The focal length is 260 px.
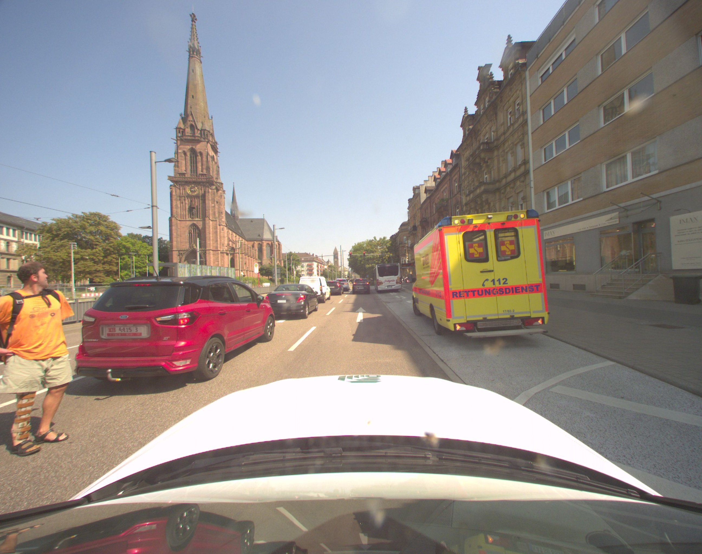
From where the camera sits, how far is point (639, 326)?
20.9 ft

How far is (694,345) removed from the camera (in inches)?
181

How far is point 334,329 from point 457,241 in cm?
513

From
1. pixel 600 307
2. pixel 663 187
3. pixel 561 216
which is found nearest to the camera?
pixel 600 307

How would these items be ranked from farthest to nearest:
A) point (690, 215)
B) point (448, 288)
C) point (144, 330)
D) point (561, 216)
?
point (561, 216) > point (690, 215) > point (448, 288) > point (144, 330)

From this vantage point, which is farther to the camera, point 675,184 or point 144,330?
point 675,184

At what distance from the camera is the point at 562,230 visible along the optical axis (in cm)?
1707

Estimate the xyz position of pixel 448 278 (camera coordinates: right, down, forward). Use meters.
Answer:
(1.98, 0.06, 5.62)

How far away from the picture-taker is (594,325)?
6625mm

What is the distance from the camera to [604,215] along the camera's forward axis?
1410cm

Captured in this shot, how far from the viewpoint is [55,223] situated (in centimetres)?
5677

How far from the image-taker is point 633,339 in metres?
5.11

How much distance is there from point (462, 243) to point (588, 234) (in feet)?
37.8

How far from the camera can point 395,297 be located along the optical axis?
21152 mm

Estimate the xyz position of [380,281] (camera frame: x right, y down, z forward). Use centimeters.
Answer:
(254, 58, 2705)

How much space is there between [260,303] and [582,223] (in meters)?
18.6

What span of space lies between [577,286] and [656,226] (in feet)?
17.2

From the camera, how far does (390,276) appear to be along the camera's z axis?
27011 millimetres

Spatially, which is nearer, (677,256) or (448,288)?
(448,288)

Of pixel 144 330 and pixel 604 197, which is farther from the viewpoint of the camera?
pixel 604 197

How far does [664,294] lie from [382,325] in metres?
12.0

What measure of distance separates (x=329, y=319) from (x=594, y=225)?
15.7 metres

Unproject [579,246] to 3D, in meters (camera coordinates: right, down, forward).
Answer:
(13.44, -1.73, 15.76)
